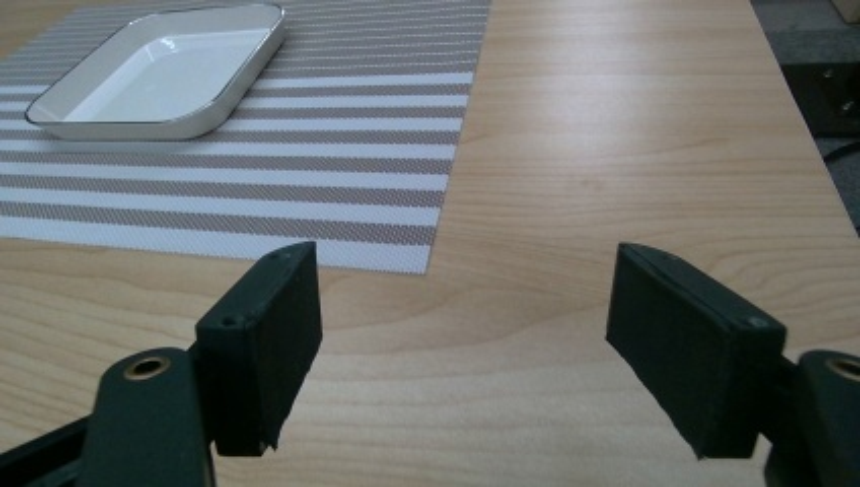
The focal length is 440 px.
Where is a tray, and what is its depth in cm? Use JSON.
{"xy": [157, 86], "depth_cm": 33.0}
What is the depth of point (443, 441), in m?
0.14
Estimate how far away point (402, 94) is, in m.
0.27
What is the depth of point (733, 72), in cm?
23.7
